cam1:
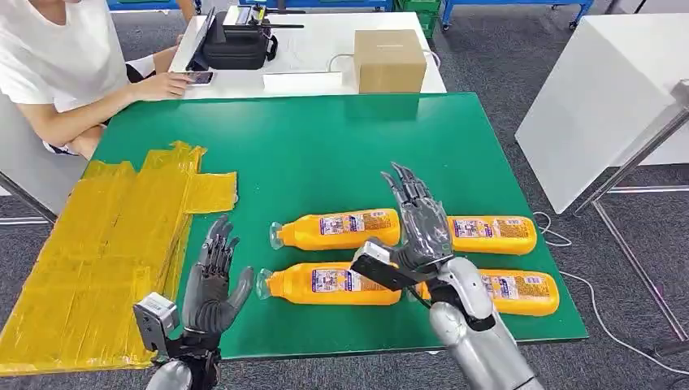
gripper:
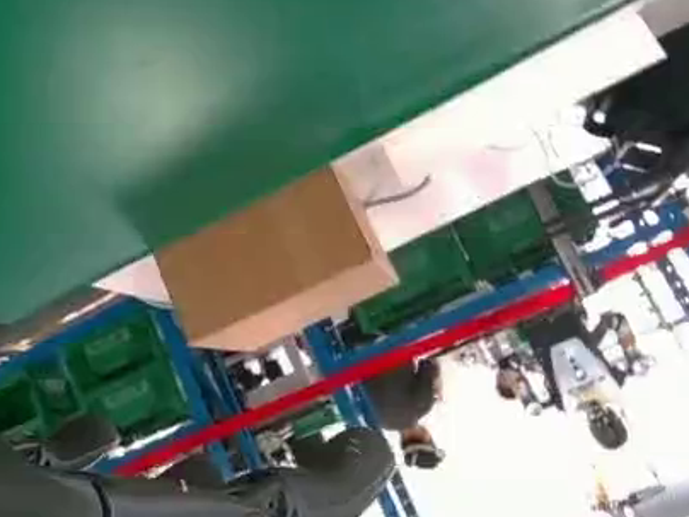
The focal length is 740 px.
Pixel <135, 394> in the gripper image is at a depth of 2.238 m.
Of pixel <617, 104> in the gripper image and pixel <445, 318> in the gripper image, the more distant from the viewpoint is pixel <445, 318> in the gripper image.
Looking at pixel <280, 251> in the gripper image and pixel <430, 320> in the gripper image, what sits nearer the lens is pixel <280, 251> in the gripper image.
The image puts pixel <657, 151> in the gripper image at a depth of 0.910 m.
